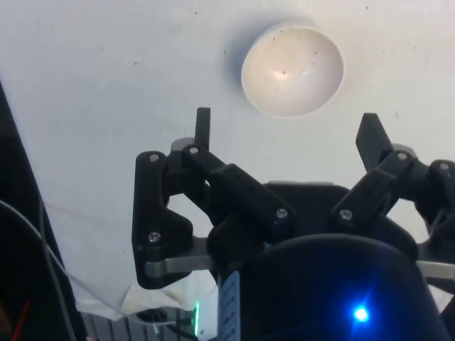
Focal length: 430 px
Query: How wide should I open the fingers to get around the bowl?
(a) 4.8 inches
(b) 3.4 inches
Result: a
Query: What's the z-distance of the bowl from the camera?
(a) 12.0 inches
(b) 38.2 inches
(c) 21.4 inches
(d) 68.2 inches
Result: c
